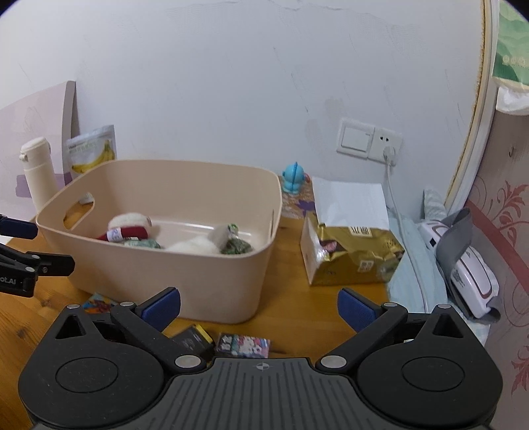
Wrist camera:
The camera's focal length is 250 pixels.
- Versus the blue toy, is the gold tissue box at (344,256) closer or farther in camera depth? Answer in JSON.
- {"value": "closer"}
- Looking at this image, is the blue toy too wide for a gripper whose fingers open to 3cm? Answer in JSON.
- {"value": true}
- Compared with the gold tissue box at (344,256), is the blue toy down or up in the picture? Answer in JSON.
- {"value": "up"}
- What 3D move in camera directions (left/right, up/down, forward/back) takes the beige bin at (186,197) to the position of the blue toy at (293,175)? Answer in centimetres. A rough figure will do. Use signs: + is right and up and forward. Answer in JSON.
- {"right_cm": 19, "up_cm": 7, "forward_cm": 13}
- quick one: does the beige bin at (186,197) move right or left to get to the gold tissue box at (344,256)? Answer in JSON.
- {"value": "right"}
